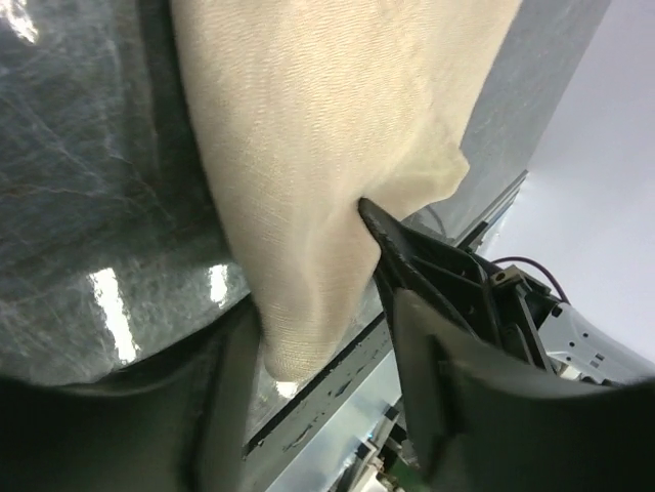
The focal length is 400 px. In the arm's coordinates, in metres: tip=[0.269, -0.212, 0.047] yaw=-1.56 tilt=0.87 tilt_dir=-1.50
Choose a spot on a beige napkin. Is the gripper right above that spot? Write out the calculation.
Beige napkin: at (329, 103)
Where the gripper would land: (309, 284)
Offset right in the picture ≈ 0.035 m
Offset up in the picture ≈ 0.054 m
Picture right, in the arm's axes = (cos(yaw), sin(yaw)) = (cos(-1.56), sin(-1.56)) = (0.011, -1.000)
Picture up, in the arm's axes = (-sin(yaw), cos(yaw)) = (1.000, 0.011)
Move = offset right × picture right + offset up × picture up = 0.035 × (0.011, -1.000) + 0.054 × (1.000, 0.011) = (0.054, -0.034) m
Target = tip + move = (0.269, -0.212) + (0.054, -0.034) = (0.323, -0.246) m
Distance to move = √(0.054² + (-0.034)²) = 0.064 m
Lined up (within 0.02 m)? 0.064 ≥ 0.02, so no
